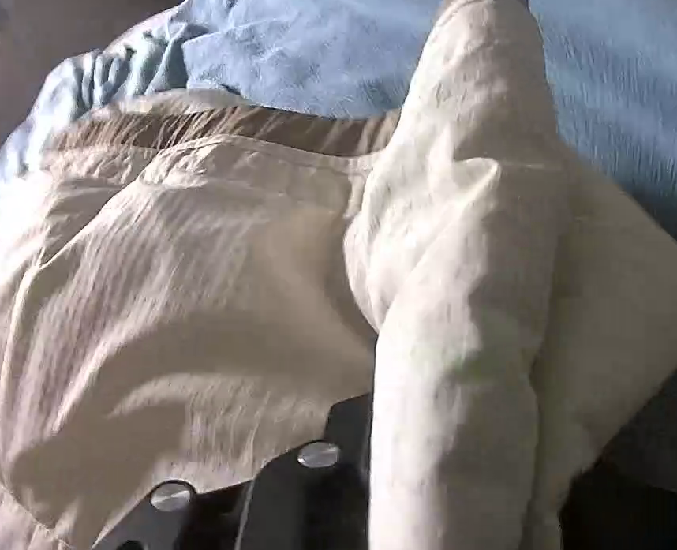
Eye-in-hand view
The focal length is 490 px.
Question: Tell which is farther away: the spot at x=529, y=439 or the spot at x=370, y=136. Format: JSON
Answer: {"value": "spot at x=370, y=136"}

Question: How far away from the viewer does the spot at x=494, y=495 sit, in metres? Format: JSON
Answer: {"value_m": 0.068}

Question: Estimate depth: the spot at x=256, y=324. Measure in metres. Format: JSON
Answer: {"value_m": 0.159}

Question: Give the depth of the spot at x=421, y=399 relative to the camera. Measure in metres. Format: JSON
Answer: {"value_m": 0.078}

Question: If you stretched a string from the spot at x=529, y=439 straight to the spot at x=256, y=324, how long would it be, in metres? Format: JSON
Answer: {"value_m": 0.104}

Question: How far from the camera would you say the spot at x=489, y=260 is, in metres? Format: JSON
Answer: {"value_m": 0.081}

